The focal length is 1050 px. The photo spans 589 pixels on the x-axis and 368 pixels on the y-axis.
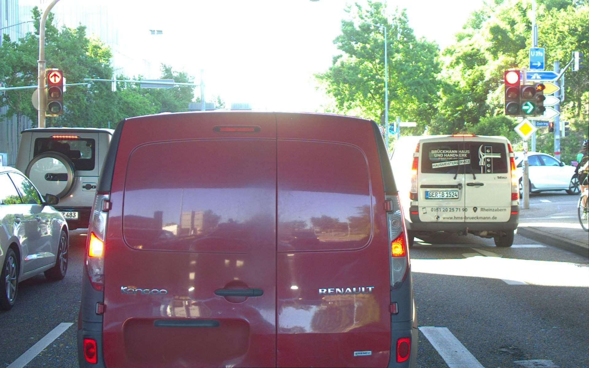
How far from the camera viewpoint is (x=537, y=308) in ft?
35.7

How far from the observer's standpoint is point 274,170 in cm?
512

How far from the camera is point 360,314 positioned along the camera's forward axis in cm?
511

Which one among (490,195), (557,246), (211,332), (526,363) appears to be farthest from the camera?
(557,246)

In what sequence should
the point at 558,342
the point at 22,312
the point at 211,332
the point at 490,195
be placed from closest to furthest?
the point at 211,332
the point at 558,342
the point at 22,312
the point at 490,195

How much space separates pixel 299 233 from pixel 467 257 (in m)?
11.1

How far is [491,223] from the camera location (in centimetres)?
1643

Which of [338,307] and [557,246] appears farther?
[557,246]

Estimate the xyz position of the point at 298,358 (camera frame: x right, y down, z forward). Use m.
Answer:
(0.03, 0.86, 5.09)

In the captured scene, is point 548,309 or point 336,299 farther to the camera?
point 548,309

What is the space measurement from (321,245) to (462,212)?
37.9ft

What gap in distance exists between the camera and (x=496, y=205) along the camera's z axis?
16.4 m

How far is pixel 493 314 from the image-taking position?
10.6 metres

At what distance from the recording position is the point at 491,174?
53.8ft

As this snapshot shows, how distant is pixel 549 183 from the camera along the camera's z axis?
34462mm

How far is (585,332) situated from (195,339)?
5.26m

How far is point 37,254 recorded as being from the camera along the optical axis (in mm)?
11175

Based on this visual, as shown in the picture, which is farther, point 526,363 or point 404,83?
point 404,83

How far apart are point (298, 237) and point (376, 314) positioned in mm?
536

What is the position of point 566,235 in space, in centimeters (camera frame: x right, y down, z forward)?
(480, 96, 1846)

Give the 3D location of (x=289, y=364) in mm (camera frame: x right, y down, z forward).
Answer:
(-15, 882, 5055)

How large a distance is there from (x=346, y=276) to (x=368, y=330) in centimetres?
29

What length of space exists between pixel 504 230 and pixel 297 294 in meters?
11.8
